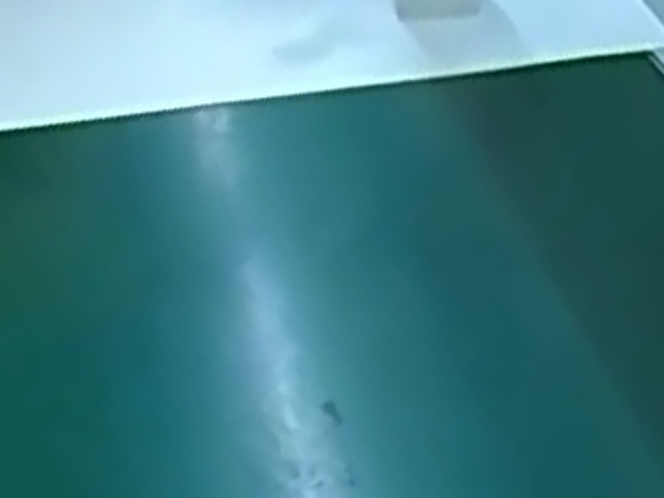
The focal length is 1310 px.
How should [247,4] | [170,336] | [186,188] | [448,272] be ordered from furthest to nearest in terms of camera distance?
[247,4] → [448,272] → [186,188] → [170,336]

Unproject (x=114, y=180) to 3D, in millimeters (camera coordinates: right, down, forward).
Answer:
(-120, -37, 752)

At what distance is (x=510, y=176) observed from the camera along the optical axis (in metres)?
0.82

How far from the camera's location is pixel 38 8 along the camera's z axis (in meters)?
0.90

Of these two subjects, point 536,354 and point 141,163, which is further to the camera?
point 536,354

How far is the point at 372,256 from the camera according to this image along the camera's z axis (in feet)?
2.69

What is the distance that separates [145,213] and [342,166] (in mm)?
120

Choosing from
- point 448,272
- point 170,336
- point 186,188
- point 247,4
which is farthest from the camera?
point 247,4

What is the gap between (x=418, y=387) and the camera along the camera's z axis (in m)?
0.88

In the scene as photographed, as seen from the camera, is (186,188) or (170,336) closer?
(170,336)

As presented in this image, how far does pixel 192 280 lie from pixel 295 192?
10.0 cm

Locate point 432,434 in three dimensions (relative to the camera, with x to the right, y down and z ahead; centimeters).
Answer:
(6.9, 12.8, 89.7)

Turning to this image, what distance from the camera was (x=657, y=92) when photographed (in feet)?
2.67

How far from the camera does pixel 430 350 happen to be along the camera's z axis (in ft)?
2.85

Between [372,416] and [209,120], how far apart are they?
238 millimetres

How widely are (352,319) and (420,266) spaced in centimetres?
5.5

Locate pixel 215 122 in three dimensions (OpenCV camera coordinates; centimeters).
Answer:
(-6.5, -7.1, 76.3)

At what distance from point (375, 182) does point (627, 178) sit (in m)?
0.17

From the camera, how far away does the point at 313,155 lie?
30.35 inches

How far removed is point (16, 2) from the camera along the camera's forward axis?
2.974 ft

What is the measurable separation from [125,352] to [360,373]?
23.6 cm

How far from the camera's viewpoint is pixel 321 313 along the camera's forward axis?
0.83 m
